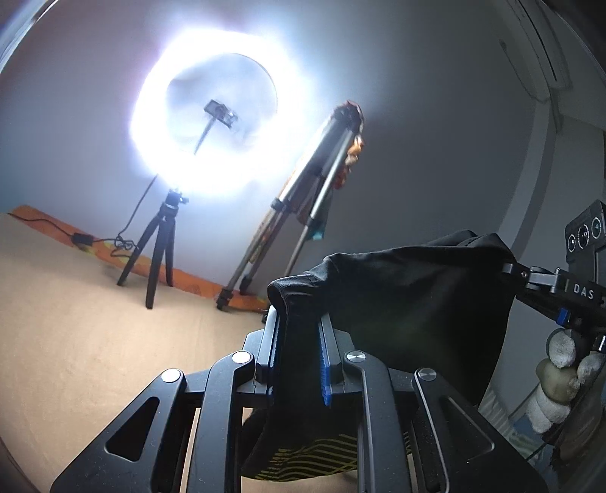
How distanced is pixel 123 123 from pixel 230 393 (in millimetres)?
517

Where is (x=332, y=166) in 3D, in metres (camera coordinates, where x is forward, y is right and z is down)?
(0.433, 0.066, -0.170)

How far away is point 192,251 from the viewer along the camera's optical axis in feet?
1.61

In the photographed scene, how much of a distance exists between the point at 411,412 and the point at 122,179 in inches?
21.64

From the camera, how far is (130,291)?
1.128ft

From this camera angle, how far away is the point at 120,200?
38.2 centimetres

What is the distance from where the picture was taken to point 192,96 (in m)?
0.33

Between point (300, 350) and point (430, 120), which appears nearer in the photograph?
point (300, 350)

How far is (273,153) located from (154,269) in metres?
0.31

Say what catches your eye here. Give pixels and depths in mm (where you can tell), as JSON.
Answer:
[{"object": "black pants", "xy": [408, 303]}, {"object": "tan bed", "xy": [76, 341]}, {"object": "small tripod", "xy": [158, 243], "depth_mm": 335}, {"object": "folded stand", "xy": [303, 197], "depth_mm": 448}, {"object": "bright ring light", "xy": [206, 129]}]

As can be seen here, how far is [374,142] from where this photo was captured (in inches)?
20.19

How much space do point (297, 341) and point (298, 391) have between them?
0.03m

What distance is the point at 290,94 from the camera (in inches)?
15.47

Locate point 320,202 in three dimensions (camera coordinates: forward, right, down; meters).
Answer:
(0.448, 0.043, -0.099)

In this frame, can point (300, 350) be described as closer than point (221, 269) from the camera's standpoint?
Yes

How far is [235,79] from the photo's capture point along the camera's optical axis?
332 millimetres

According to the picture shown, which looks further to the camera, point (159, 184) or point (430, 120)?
point (430, 120)

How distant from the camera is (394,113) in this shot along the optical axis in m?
0.48
